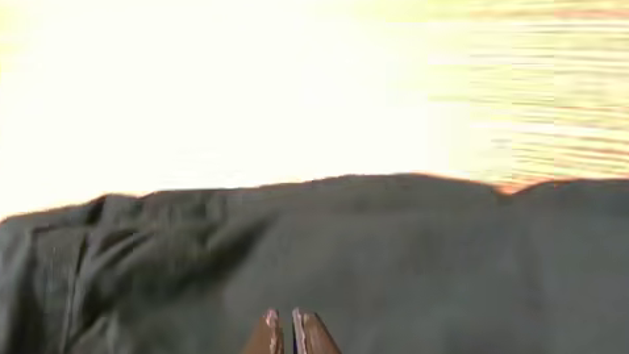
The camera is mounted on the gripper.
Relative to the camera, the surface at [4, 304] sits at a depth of 0.232 m.
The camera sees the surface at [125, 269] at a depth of 0.209 m.
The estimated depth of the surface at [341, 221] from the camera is 0.181 m.
